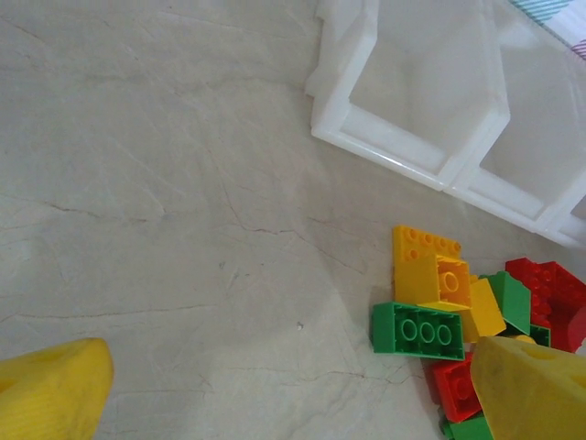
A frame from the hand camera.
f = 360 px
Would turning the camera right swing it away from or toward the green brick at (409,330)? Toward
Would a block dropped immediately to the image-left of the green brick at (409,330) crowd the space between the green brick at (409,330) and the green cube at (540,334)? No
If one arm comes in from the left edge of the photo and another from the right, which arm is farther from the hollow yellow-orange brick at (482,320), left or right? Left
